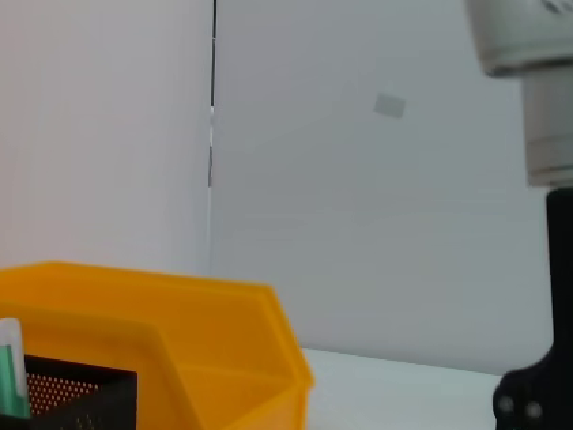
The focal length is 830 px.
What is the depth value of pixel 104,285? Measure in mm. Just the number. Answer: 581
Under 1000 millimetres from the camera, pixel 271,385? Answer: Yes
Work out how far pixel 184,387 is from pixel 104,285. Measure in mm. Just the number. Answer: 184
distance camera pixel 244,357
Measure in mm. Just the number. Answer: 543
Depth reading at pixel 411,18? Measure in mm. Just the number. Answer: 820
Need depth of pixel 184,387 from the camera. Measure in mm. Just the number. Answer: 418
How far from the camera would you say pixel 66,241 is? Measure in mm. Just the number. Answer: 704
